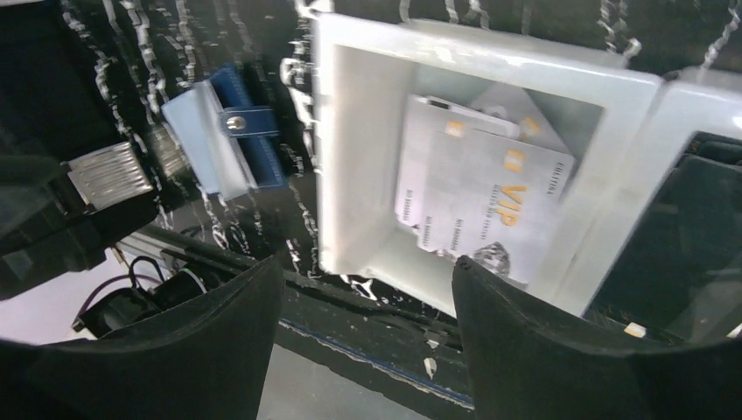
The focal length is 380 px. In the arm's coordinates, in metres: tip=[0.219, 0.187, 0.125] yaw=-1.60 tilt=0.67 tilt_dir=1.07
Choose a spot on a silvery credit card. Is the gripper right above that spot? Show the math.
Silvery credit card: at (434, 115)
Going straight down, the gripper lands at: (463, 172)
Gap right in the image ≈ -0.022 m
Gap up in the image ≈ 0.028 m
Image right, in the arm's axes = (cos(yaw), sin(yaw)) = (cos(-1.60), sin(-1.60)) = (-0.029, -1.000)
Image up, in the arm's axes = (-sin(yaw), cos(yaw)) = (1.000, -0.029)
Move = gap right * image right + gap up * image up = -0.022 * (-0.029, -1.000) + 0.028 * (1.000, -0.029) = (0.029, 0.021) m
Target = tip + move = (0.219, 0.187) + (0.029, 0.021) = (0.248, 0.208) m
Distance to move = sqrt(0.029^2 + 0.021^2) = 0.036 m
Lined up (within 0.02 m)? 0.036 >= 0.02, so no
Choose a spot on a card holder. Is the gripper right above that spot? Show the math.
Card holder: at (225, 129)
Going straight down, the gripper lands at: (463, 172)
Gap right in the image ≈ -0.178 m
Gap up in the image ≈ -0.005 m, after correcting for the viewing angle (in raw pixels, the point is above the landing spot)
Image right, in the arm's axes = (cos(yaw), sin(yaw)) = (cos(-1.60), sin(-1.60)) = (-0.029, -1.000)
Image up, in the arm's axes = (-sin(yaw), cos(yaw)) = (1.000, -0.029)
Move = gap right * image right + gap up * image up = -0.178 * (-0.029, -1.000) + (-0.005) * (1.000, -0.029) = (0.000, 0.178) m
Target = tip + move = (0.219, 0.187) + (0.000, 0.178) = (0.219, 0.365) m
Distance to move = sqrt(0.000^2 + 0.178^2) = 0.178 m
Lined up (within 0.02 m)? 0.178 >= 0.02, so no
